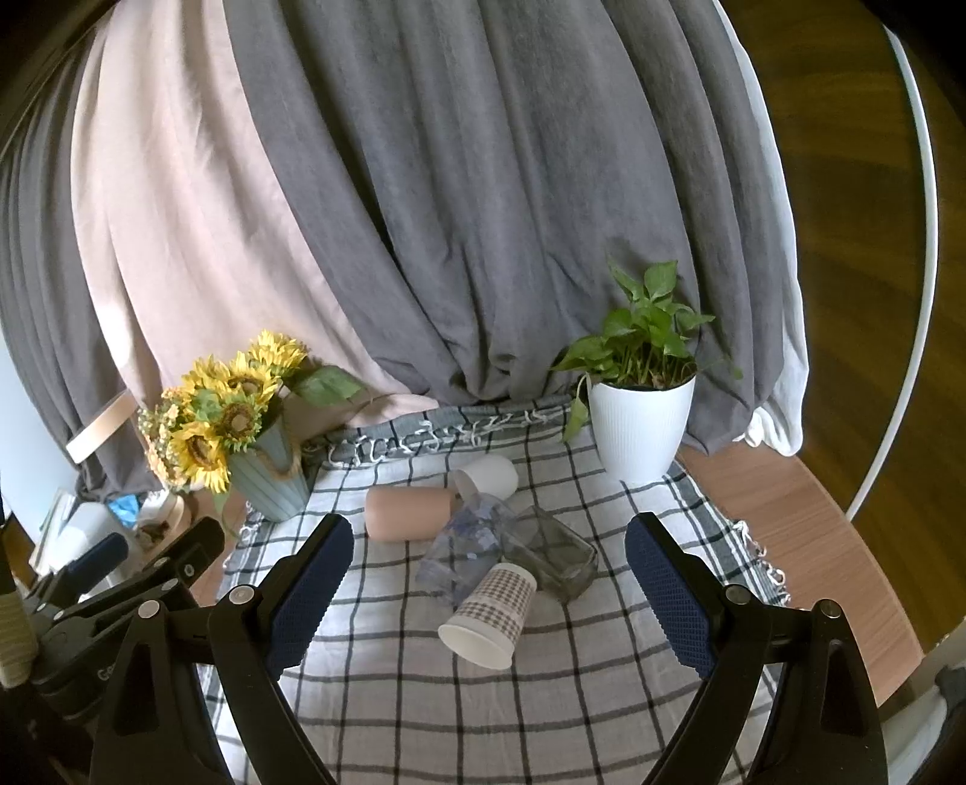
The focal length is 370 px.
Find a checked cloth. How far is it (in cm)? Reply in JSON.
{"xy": [595, 693], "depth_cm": 25.6}
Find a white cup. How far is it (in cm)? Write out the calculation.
Location: (491, 475)
Edges: (459, 495), (514, 467)
Apparent size = √((514 − 459)² + (495 − 467)²) = 62 px
Actual size ≈ 7.8 cm
Distance from the camera = focal length × actual size / apparent size = 370 × 7.8 / 62 = 46.5 cm
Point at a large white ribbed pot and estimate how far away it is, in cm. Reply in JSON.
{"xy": [639, 426], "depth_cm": 40.5}
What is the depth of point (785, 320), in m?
0.383
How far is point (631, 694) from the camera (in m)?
0.245
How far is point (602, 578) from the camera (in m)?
0.362
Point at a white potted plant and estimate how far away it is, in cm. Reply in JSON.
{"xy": [639, 369], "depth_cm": 42.4}
